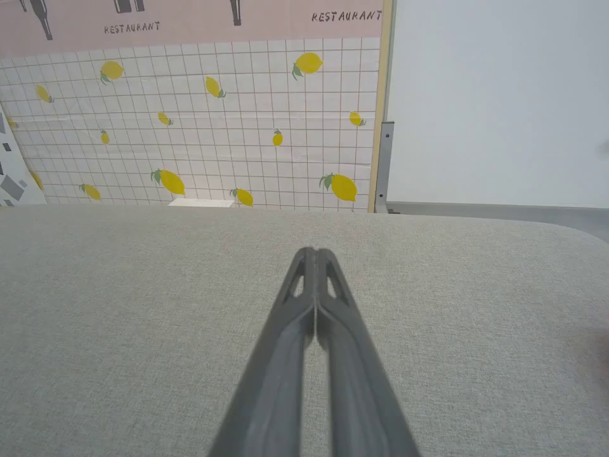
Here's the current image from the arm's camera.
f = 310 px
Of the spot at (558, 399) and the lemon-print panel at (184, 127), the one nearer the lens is the spot at (558, 399).
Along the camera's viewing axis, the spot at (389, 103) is 101.3 cm out.
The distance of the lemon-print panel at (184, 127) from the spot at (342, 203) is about 56.2 cm.
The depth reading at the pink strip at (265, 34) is 82.2 cm.
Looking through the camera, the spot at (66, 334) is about 28.8 cm away.
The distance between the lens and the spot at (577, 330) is 27.5 cm.
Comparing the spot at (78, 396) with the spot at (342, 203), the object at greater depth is the spot at (342, 203).
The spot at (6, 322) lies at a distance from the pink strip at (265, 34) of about 82.6 cm.
